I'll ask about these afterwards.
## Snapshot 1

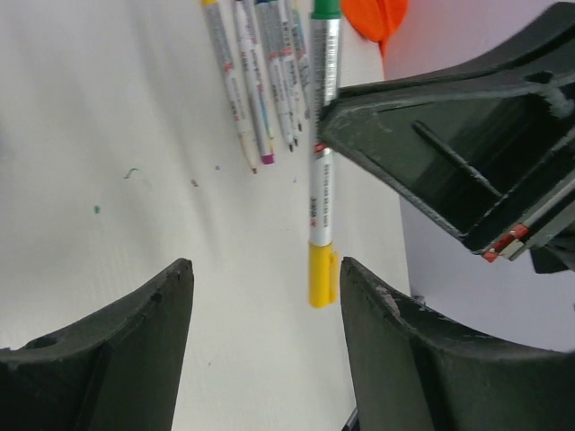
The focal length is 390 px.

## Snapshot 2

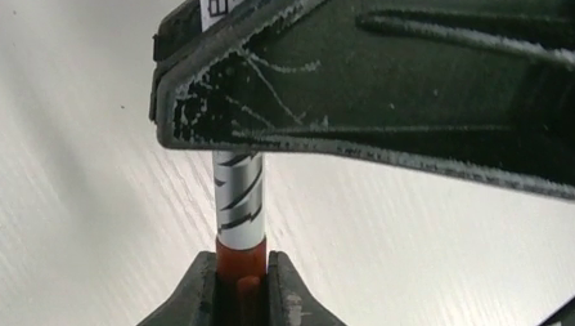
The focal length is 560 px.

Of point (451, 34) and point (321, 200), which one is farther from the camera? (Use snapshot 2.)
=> point (321, 200)
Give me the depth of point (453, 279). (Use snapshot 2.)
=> 26.9 cm
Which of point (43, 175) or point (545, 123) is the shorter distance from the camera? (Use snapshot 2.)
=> point (545, 123)
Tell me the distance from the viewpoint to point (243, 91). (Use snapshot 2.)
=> 8.6 cm
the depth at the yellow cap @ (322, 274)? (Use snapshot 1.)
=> 17.8 cm
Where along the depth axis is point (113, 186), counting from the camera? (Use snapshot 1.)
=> 20.5 cm
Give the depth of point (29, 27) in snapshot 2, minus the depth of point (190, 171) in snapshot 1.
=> -6.9 cm
